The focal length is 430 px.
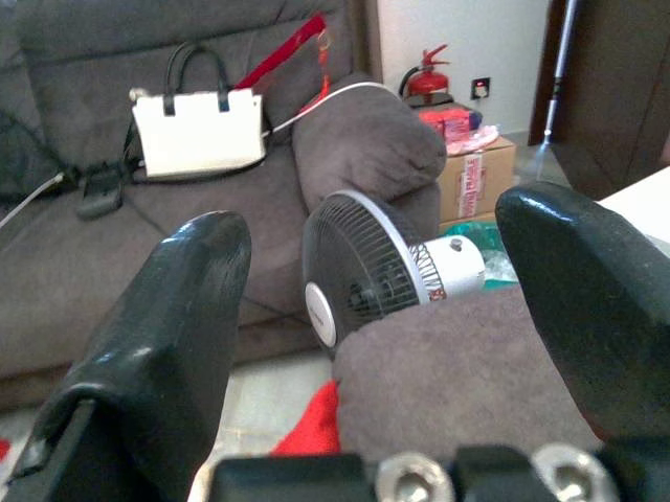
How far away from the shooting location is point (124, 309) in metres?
0.062

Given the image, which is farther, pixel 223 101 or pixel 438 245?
pixel 223 101

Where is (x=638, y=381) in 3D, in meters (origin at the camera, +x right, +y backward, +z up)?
(0.046, -0.062, -0.020)

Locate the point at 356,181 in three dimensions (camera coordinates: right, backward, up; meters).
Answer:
(0.045, -0.758, 0.117)

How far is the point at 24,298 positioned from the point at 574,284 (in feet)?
3.270

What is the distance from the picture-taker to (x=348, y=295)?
62.5 centimetres

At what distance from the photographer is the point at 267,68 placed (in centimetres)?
104.4

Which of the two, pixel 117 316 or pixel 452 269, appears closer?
pixel 117 316

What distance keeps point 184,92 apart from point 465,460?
3.979 ft

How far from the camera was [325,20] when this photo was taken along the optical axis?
113.4cm

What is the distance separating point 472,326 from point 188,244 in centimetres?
34.0

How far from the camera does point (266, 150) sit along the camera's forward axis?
1.096 metres

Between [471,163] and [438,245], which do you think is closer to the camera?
[438,245]

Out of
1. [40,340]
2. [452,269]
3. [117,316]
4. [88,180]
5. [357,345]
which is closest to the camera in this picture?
[117,316]

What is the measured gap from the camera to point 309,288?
672mm

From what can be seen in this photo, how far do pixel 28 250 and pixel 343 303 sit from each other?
2.304 feet

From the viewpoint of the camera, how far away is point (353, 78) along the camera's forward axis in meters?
1.131

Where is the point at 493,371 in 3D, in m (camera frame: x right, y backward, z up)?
(0.129, -0.335, -0.100)

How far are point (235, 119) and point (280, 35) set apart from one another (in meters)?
0.298

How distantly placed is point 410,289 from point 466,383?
0.207 metres

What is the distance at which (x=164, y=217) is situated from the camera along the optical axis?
0.885 metres

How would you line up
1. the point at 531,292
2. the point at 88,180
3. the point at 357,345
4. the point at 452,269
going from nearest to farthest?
1. the point at 531,292
2. the point at 357,345
3. the point at 452,269
4. the point at 88,180

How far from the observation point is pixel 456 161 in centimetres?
100.4
